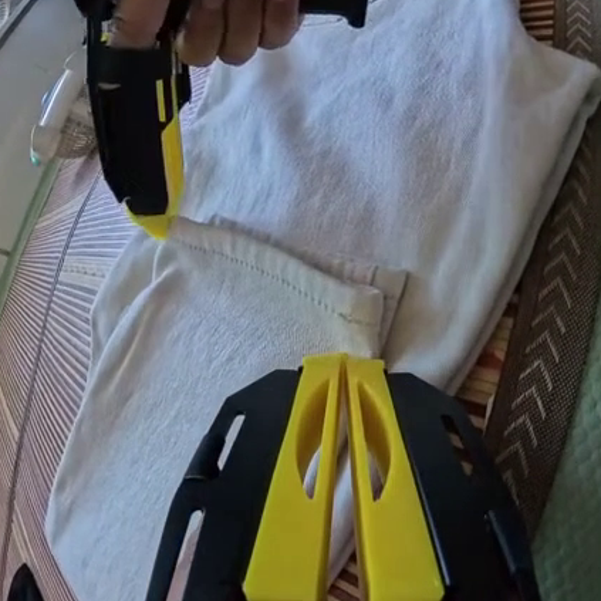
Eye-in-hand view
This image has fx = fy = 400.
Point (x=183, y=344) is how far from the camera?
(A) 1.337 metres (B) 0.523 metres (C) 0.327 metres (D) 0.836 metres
(C) 0.327 metres

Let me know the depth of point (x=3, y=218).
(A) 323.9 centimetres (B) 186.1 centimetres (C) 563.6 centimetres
(B) 186.1 centimetres

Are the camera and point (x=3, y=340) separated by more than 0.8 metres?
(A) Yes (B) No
(A) Yes

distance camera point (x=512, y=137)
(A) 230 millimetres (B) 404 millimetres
(A) 230 millimetres

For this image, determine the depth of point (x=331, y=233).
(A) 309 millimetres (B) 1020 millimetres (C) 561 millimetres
(A) 309 millimetres

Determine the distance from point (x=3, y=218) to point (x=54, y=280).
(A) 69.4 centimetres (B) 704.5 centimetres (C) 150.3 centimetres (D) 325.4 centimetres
(C) 150.3 centimetres

